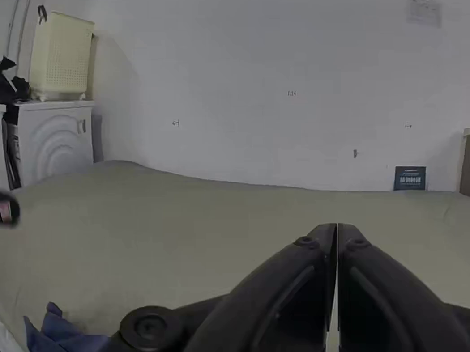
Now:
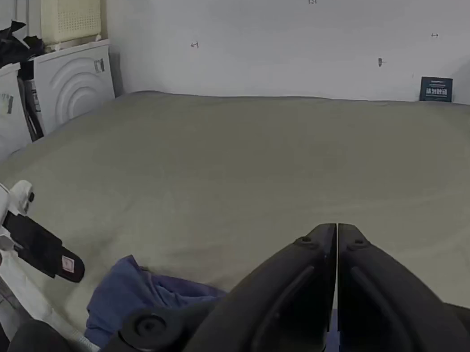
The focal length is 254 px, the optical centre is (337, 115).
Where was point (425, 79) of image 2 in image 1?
[398, 169]
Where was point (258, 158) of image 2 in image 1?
[236, 253]
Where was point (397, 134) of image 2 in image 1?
[370, 228]
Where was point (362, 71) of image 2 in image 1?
[337, 162]
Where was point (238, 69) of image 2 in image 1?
[217, 152]
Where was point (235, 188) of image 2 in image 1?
[214, 283]
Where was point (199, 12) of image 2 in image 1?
[183, 91]
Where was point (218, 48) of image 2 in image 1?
[199, 130]
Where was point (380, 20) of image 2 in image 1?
[356, 112]
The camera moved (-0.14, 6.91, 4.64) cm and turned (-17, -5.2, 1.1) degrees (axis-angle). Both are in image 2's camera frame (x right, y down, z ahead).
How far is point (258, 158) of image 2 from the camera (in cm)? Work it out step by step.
Same point in image 1: (236, 253)
Lens distortion: too large to triangulate
Estimated depth ≈ 64.0 cm
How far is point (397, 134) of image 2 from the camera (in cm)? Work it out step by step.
Same point in image 1: (370, 228)
Lens distortion: too large to triangulate
Estimated depth ≈ 82.4 cm
